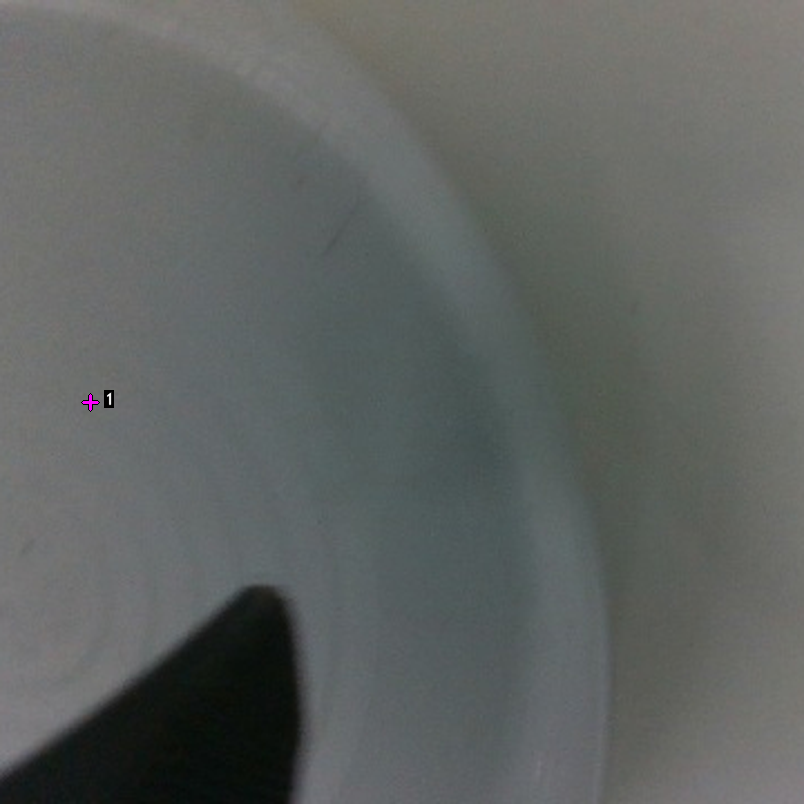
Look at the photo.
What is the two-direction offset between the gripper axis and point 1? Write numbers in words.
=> left eight centimetres, up one centimetre
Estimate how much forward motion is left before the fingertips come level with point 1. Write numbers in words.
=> six centimetres
